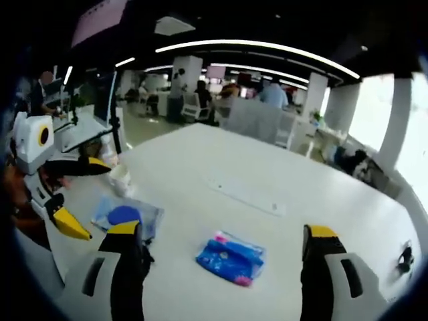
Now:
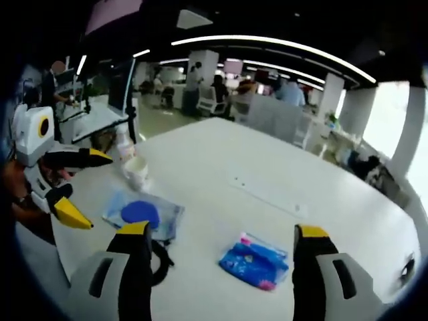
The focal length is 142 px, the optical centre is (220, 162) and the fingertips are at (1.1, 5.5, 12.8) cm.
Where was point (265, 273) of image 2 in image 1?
[241, 269]
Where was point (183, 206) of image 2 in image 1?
[162, 209]
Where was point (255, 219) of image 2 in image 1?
[232, 218]
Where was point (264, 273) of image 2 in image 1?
[240, 269]
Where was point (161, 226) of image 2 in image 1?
[143, 227]
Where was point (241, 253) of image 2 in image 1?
[216, 250]
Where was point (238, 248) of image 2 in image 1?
[212, 245]
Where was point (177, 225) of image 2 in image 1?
[157, 226]
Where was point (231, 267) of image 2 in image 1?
[207, 263]
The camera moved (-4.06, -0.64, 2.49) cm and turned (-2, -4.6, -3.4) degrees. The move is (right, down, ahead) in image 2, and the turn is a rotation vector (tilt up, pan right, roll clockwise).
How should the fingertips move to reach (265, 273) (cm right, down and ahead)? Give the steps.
In image 1: (241, 269)
Lens distortion: too large to triangulate
Depth ~ 20.9 cm
Right of the camera ~ 9.1 cm
Down from the camera ~ 22.4 cm
From the fingertips = (right, down, depth) - fingertips = (9.1, 22.4, 20.9) - (1.1, 5.5, 12.8) = (8.0, 16.9, 8.1) cm
Would the fingertips close on that exact spot? no
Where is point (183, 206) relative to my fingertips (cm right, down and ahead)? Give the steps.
In image 1: (162, 209)
Lens distortion: too large to triangulate
Depth ~ 33.4 cm
Right of the camera ~ -9.2 cm
Down from the camera ~ 11.1 cm
From the fingertips = (right, down, depth) - fingertips = (-9.2, 11.1, 33.4) - (1.1, 5.5, 12.8) = (-10.3, 5.6, 20.6) cm
Would the fingertips close on that exact spot? no
